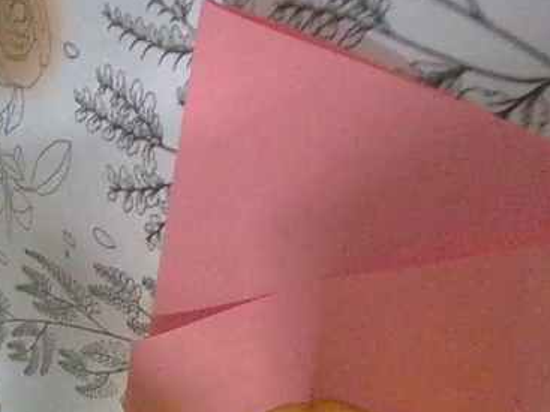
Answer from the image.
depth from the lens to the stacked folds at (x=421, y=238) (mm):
73
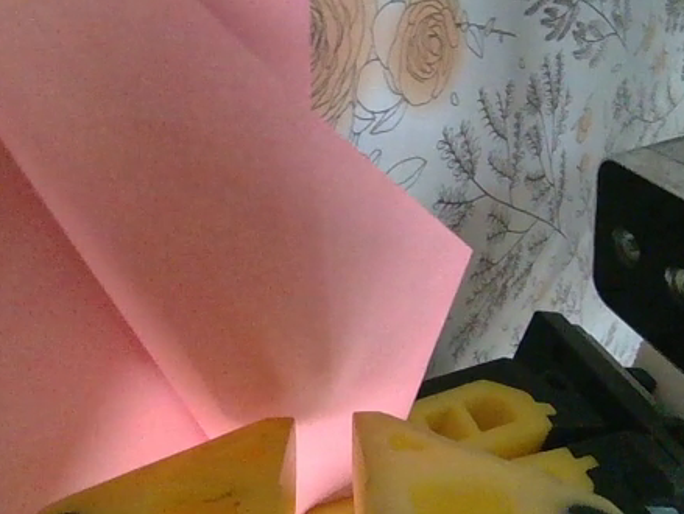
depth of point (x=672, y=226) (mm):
126
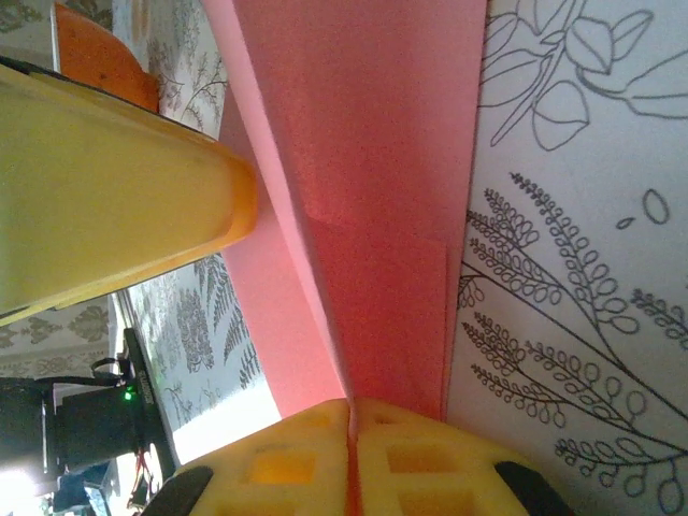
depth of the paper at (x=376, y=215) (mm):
90
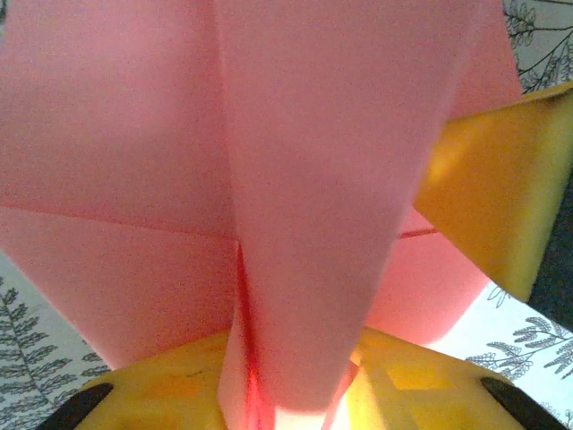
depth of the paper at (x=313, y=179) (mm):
83
